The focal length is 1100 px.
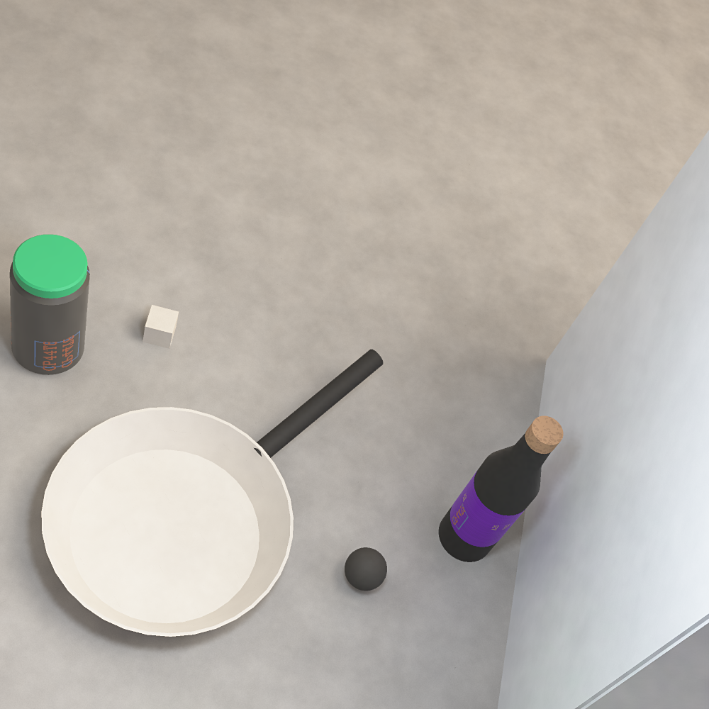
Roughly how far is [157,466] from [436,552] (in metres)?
0.304

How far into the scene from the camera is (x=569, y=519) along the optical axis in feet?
3.443

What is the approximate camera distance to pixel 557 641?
97.2cm

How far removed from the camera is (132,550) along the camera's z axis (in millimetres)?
1074

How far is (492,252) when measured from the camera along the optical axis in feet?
4.635

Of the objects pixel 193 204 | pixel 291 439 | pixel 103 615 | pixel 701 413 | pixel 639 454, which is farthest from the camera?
pixel 193 204

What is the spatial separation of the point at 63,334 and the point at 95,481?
0.495 ft

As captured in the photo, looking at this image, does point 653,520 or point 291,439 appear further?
point 291,439

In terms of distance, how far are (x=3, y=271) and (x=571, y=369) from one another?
0.636 meters

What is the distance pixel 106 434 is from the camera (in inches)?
43.35

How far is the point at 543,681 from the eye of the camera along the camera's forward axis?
3.195 ft

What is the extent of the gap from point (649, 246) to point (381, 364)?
1.001 ft

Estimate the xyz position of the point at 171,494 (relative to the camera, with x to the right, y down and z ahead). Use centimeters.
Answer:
(-18.5, 14.2, 111.6)

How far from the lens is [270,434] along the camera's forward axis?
1133mm

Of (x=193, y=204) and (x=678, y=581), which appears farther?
(x=193, y=204)

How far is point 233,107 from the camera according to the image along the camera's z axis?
4.735 ft

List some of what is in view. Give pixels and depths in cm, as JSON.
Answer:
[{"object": "ball", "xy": [365, 568], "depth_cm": 108.2}, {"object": "block", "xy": [160, 326], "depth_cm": 119.2}]

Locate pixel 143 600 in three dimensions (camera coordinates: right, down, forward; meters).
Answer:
(-0.201, 0.234, 1.049)
